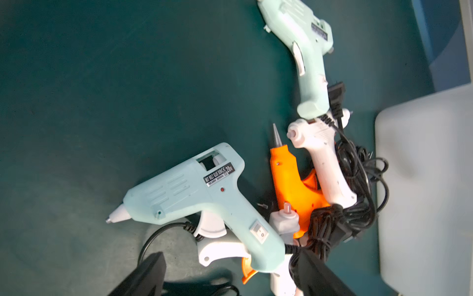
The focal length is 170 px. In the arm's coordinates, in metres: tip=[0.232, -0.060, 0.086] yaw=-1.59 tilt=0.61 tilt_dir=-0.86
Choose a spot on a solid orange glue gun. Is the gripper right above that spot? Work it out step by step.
Solid orange glue gun: at (296, 191)
Spot straight below the gripper: (208, 223)
Offset right in the image ~ 0.102 m
Offset up in the image ~ 0.010 m
Image right, in the arm's axes = (cos(yaw), sin(yaw)) = (cos(-1.59), sin(-1.59)) = (-0.019, -1.000)
Image up, in the arm's axes = (-sin(yaw), cos(yaw)) = (1.000, -0.019)
Move = offset right * image right + offset up * image up = 0.102 * (-0.019, -1.000) + 0.010 * (1.000, -0.019) = (0.008, -0.102) m
Target = tip + move = (0.232, -0.060) + (0.008, -0.102) = (0.240, -0.162) m
Distance to move = sqrt(0.008**2 + (-0.102)**2) = 0.102 m
Lined up (within 0.02 m)? 0.102 >= 0.02, so no
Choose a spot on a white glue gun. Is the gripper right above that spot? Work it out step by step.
White glue gun: at (312, 137)
Spot straight below the gripper: (208, 223)
Offset right in the image ~ 0.122 m
Offset up in the image ~ 0.065 m
Image right, in the arm's axes = (cos(yaw), sin(yaw)) = (cos(-1.59), sin(-1.59)) = (-0.019, -1.000)
Image up, in the arm's axes = (-sin(yaw), cos(yaw)) = (1.000, -0.019)
Move = offset right * image right + offset up * image up = 0.122 * (-0.019, -1.000) + 0.065 * (1.000, -0.019) = (0.063, -0.123) m
Target = tip + move = (0.232, -0.060) + (0.063, -0.123) = (0.295, -0.183) m
Distance to move = sqrt(0.063**2 + (-0.123)**2) = 0.138 m
Lined up (within 0.02 m)? 0.138 >= 0.02, so no
